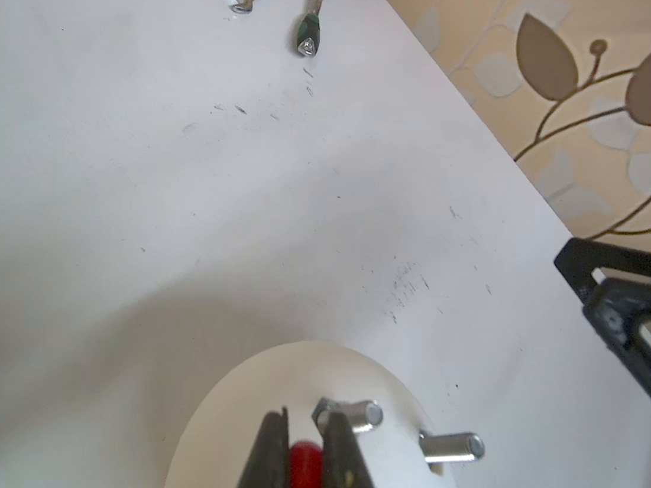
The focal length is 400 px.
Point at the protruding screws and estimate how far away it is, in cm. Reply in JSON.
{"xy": [452, 448], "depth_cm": 13.2}
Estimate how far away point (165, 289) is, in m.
0.238
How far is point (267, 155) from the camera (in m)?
0.321
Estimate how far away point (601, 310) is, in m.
0.138
